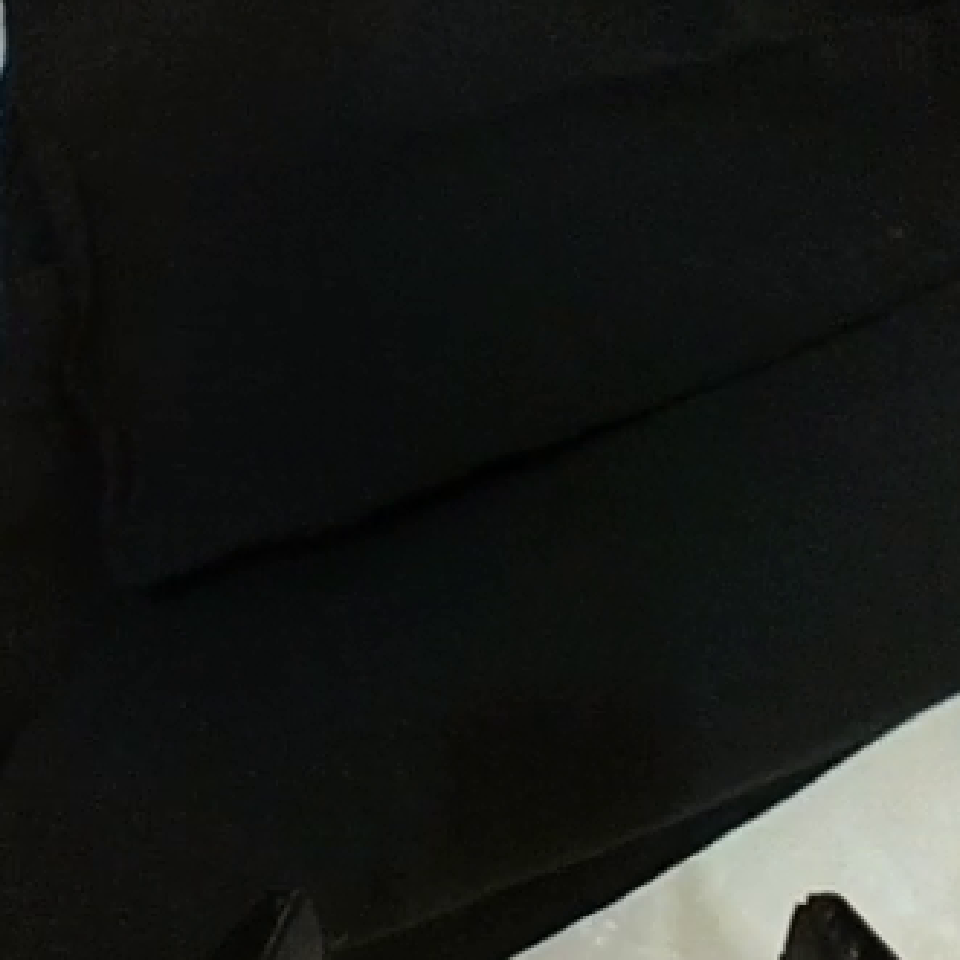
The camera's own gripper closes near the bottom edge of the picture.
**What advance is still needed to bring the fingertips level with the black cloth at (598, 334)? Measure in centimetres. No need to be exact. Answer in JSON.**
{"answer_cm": 12}

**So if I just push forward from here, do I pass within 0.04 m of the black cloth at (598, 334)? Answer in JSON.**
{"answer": true}

